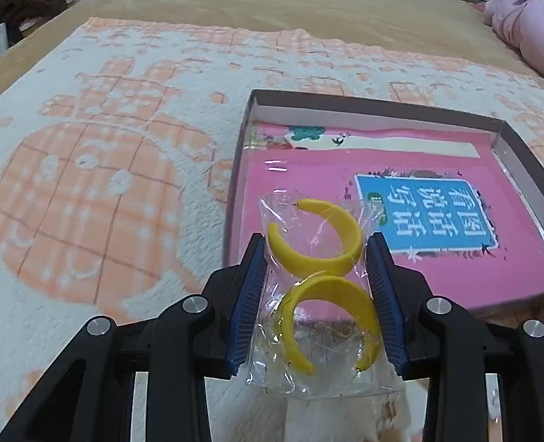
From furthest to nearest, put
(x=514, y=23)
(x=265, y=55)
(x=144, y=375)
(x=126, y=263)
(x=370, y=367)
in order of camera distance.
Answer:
1. (x=514, y=23)
2. (x=265, y=55)
3. (x=126, y=263)
4. (x=144, y=375)
5. (x=370, y=367)

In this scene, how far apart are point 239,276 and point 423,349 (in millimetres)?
53

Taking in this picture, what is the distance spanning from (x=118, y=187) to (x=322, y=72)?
30.9 cm

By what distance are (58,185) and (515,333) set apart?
1.029 feet

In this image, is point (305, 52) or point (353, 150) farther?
point (305, 52)

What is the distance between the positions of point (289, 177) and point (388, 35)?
0.517 m

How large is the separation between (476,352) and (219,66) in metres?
0.430

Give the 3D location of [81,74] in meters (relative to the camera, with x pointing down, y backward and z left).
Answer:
(-0.187, -0.369, 0.274)

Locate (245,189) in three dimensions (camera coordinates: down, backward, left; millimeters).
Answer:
(-25, -262, 22)

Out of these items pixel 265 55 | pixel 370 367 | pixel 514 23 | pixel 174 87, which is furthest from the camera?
pixel 514 23

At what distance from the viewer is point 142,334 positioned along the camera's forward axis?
78 millimetres

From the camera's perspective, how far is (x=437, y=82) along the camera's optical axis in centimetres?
42.4

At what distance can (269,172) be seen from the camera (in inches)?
10.96

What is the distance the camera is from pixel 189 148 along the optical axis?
290 millimetres

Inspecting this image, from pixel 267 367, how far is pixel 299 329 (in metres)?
0.017

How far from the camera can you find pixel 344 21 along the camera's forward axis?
621 millimetres

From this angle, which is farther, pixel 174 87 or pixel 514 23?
pixel 514 23

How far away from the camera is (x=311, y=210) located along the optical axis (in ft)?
0.447

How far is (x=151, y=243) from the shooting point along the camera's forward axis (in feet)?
0.734

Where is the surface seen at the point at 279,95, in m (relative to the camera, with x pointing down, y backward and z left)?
(-0.121, -0.302, -0.006)

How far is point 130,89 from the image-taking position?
349mm

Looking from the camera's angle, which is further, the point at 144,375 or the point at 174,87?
the point at 174,87

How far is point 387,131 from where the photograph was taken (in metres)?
0.323
